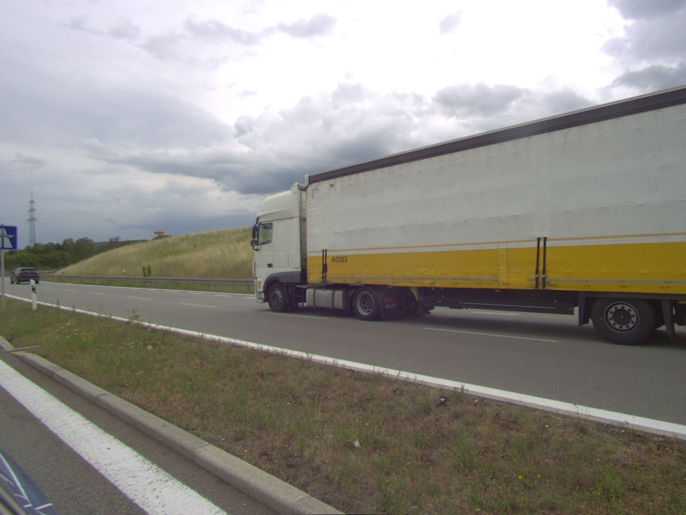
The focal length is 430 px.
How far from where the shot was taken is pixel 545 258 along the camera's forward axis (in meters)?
7.96

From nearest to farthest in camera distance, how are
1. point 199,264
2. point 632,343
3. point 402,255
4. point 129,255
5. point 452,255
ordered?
point 632,343 < point 452,255 < point 402,255 < point 199,264 < point 129,255

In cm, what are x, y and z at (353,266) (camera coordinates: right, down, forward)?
(27, 24, 1131)

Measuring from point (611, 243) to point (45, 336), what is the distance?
452 inches

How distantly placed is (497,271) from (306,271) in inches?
229

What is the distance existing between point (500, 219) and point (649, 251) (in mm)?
2555

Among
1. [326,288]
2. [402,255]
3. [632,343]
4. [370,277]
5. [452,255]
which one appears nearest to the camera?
[632,343]

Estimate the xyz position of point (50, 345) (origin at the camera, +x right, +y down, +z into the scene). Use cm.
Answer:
(-529, 154, 781)

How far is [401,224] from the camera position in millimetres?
10201

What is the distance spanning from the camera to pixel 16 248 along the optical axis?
15163mm

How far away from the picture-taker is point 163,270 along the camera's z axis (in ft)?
137

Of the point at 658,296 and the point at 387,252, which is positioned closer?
the point at 658,296

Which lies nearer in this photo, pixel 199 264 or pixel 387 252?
pixel 387 252

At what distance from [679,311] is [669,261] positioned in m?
0.81

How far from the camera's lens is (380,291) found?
1069 centimetres

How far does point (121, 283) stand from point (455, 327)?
3551 cm

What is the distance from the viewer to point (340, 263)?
38.2ft

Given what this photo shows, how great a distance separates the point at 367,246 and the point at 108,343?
6.15 m

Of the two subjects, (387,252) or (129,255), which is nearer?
(387,252)

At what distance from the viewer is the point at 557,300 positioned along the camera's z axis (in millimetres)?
8361

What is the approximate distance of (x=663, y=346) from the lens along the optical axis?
6866mm

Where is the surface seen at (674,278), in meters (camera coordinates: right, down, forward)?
(5.17, 0.32, 6.60)

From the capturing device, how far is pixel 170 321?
1158 centimetres
